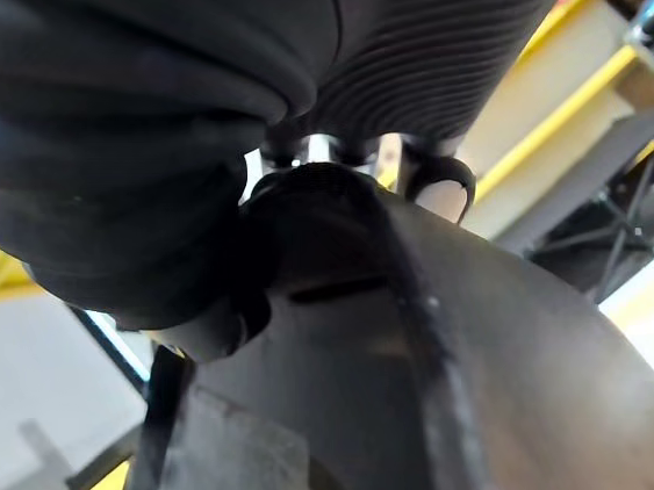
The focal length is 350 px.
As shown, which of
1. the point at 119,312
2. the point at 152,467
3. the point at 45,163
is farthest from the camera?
the point at 152,467

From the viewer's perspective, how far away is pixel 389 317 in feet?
0.236

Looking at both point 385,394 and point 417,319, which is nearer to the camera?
point 417,319

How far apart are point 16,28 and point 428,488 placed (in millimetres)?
87

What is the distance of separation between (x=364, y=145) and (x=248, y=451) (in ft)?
0.316

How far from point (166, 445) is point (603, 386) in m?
0.138

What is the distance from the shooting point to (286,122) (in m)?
0.085

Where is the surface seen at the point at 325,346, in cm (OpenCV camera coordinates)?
(0.0, 2.5, 8.5)

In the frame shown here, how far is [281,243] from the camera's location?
0.082 m

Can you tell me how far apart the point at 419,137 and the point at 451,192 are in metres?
0.022

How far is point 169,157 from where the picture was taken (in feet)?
0.162

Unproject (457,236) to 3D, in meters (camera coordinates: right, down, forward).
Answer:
(0.027, -0.002, 0.074)

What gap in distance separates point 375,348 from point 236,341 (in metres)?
0.036

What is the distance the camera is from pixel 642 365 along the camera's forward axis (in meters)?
0.084

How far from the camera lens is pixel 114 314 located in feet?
0.222

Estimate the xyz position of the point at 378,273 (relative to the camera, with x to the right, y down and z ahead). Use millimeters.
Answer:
(10, 6, 71)

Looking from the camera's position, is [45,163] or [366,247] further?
[366,247]

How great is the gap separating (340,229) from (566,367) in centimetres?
4.7

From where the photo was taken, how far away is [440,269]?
5.9 centimetres

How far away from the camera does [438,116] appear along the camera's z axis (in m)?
0.086

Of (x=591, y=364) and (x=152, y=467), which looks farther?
(x=152, y=467)

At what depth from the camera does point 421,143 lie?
97 millimetres

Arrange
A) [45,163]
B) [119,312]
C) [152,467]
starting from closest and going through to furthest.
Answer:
[45,163] → [119,312] → [152,467]
